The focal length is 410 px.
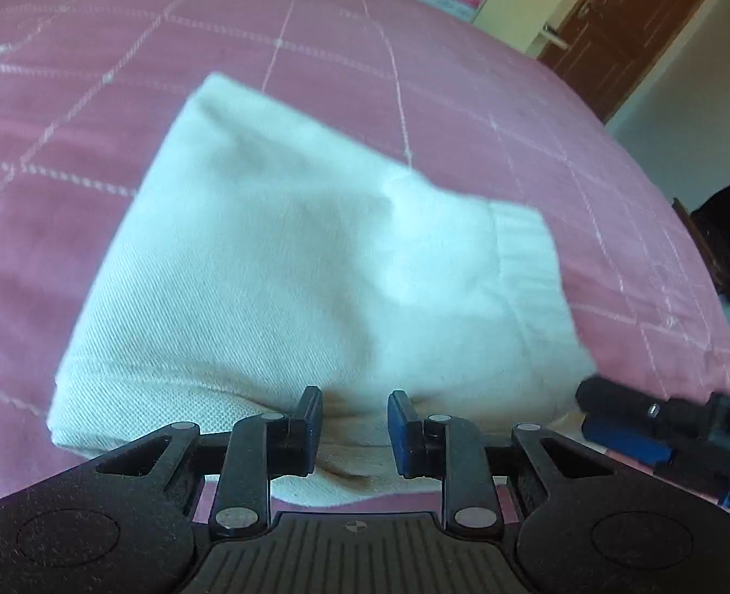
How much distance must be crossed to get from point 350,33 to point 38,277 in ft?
2.055

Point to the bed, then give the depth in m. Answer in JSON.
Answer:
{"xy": [30, 143], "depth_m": 0.211}

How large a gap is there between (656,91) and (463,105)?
285.5cm

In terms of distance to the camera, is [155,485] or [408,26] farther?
[408,26]

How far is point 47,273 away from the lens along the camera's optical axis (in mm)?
172

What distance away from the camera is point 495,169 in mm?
504

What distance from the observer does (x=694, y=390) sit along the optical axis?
1.503 ft

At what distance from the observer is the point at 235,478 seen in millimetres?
73

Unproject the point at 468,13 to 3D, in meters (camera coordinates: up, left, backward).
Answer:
(1.362, -0.505, -1.590)

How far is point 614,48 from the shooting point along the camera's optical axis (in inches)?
81.35

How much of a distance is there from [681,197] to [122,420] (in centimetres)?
300.3

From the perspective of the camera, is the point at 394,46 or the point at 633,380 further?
the point at 394,46

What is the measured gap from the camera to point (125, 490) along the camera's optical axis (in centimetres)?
6.0

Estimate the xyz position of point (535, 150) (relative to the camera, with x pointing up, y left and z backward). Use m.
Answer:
(0.243, -0.284, -0.614)

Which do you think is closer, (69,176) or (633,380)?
(69,176)

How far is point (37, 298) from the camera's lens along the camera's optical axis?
162 mm

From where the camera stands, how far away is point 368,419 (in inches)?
6.55

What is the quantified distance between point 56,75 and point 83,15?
211mm
